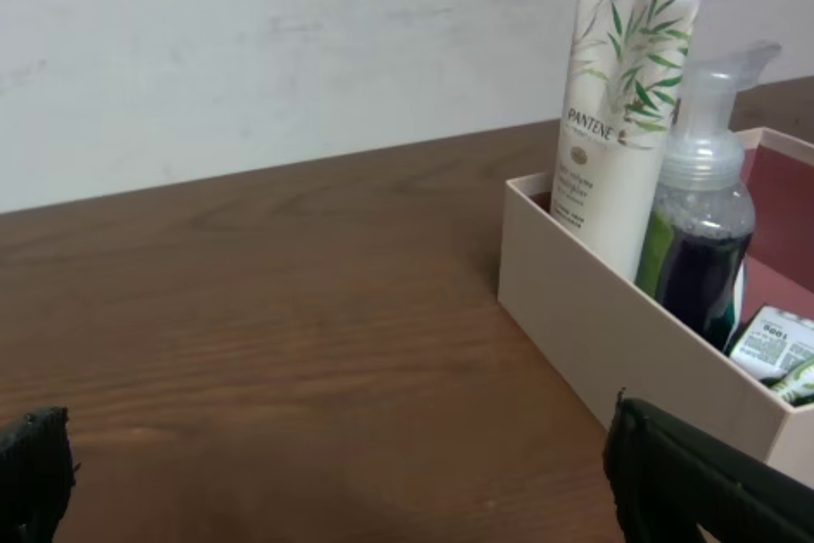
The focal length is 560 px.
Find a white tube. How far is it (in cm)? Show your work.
Pixel: (636, 0)
Opposite edges: (565, 103), (668, 127)
Apparent span = √((668 - 565)² + (127 - 103)²) = 106 px
Physical span ≈ 4.9 cm
Depth = focal length · physical span / apparent span = 560 · 4.9 / 106 = 25.9 cm
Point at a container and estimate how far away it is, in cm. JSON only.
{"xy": [617, 344], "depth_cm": 26.1}
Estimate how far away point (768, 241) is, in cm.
37.5
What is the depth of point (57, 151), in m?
0.568
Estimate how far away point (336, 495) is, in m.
0.274
